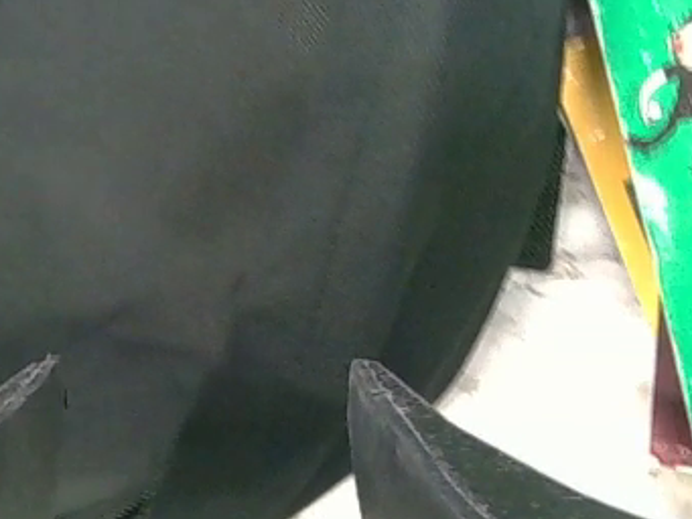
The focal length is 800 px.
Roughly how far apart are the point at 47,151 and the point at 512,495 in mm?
209

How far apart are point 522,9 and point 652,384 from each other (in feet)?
0.313

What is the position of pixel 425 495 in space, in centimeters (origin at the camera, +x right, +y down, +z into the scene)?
(0.8, 2.6, 8.9)

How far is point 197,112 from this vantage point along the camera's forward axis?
0.228 metres

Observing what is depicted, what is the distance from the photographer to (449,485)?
0.088m

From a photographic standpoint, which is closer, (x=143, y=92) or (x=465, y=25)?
(x=465, y=25)

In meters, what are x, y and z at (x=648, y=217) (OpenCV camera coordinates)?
(0.064, -0.009, 0.182)

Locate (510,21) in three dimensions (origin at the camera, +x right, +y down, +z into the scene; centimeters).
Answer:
(3.6, -5.3, 18.5)

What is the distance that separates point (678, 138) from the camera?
0.179m

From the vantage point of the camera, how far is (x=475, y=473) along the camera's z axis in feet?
0.303

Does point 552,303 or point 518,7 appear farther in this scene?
point 552,303

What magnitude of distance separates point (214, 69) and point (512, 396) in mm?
127

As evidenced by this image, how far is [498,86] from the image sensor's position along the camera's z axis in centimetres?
18.8

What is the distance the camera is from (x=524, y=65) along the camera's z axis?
18.9 centimetres

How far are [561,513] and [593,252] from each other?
0.507 ft

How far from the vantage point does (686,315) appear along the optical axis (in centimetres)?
17.9

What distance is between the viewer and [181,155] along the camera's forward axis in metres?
0.231

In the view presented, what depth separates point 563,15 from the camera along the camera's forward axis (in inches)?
7.43

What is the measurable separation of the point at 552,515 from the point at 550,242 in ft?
0.513

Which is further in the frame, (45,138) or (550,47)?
(45,138)

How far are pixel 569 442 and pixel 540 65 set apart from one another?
0.347ft
